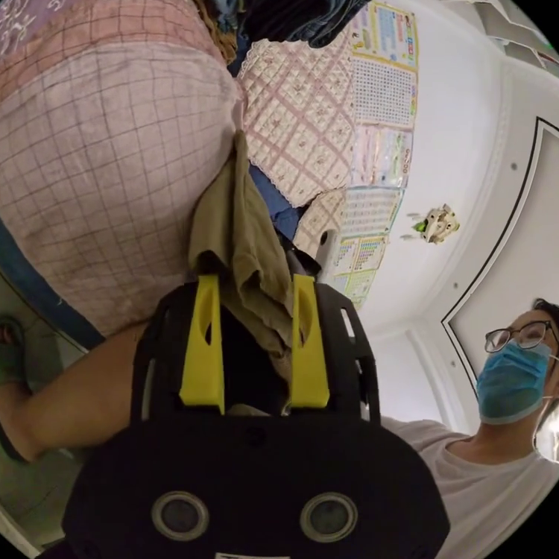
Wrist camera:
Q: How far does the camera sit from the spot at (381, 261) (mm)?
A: 2441 millimeters
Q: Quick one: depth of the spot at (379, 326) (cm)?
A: 381.3 centimeters
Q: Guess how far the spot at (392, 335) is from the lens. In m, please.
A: 3.881 meters
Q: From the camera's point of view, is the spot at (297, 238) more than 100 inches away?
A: nope
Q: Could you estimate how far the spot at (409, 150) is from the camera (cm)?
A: 143.9 centimeters
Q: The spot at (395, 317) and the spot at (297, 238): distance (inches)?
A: 131.5 inches
